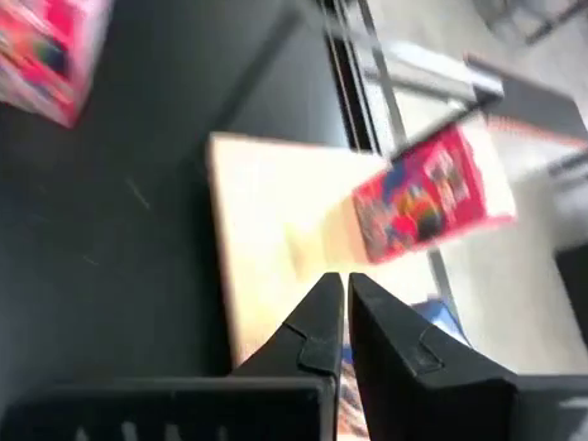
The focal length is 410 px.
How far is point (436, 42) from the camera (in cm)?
243.8
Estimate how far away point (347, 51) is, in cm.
51.2
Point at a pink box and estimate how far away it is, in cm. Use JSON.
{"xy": [19, 44], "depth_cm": 24.5}
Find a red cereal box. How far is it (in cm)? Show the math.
Pixel: (433, 197)
Edges: (356, 213), (499, 166)
Size in pixels = √((499 - 356)² + (213 - 166)²) = 151 px
Physical size ≈ 12.7 cm
Distance = focal length × physical size / size in pixels = 410 × 12.7 / 151 = 34.5 cm
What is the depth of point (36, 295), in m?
0.267
